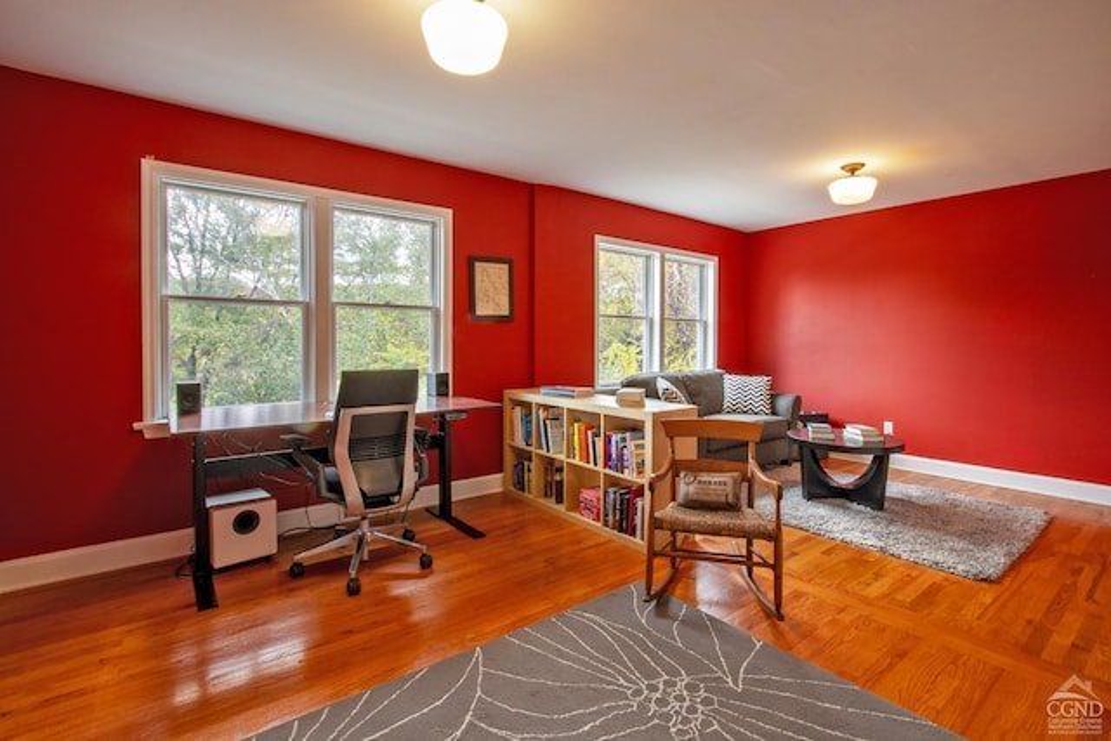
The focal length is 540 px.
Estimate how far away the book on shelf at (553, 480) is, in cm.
389.3
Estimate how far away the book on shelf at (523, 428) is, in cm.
407.4
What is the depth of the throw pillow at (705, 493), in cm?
250.4
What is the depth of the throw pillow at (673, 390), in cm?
449.6
